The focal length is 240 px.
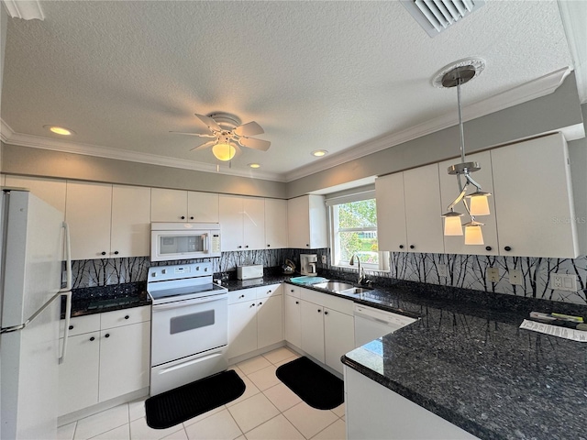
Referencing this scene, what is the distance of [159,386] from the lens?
7.55 feet

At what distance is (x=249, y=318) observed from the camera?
2951 millimetres

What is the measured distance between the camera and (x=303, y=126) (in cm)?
210

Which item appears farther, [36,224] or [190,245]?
[190,245]

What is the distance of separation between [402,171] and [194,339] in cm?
271

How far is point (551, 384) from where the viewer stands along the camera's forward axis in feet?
2.97

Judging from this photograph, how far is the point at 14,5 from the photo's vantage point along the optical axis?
927 millimetres

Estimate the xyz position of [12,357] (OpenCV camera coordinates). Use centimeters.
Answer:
(-103, 50, 88)

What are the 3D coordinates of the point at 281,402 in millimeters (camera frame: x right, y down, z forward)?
(-112, 1657, 2174)

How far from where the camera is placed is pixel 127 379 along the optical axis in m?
2.21

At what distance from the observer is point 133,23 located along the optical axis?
106 centimetres

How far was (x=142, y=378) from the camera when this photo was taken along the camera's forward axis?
2.27 meters

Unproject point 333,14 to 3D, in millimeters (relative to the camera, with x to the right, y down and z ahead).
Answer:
(171, -884, 1030)

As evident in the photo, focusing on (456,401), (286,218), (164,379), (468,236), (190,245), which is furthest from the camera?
(286,218)

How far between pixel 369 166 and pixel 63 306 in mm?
3271

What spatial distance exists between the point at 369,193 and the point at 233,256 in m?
2.09

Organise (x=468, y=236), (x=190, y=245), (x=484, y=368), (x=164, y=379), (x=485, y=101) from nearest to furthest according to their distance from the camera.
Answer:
(x=484, y=368)
(x=468, y=236)
(x=485, y=101)
(x=164, y=379)
(x=190, y=245)

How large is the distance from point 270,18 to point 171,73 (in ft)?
2.23

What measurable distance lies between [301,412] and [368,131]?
8.39 ft

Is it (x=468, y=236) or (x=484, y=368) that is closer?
(x=484, y=368)

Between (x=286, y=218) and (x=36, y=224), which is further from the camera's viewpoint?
(x=286, y=218)

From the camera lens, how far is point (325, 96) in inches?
64.9

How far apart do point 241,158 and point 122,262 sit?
1.81 meters
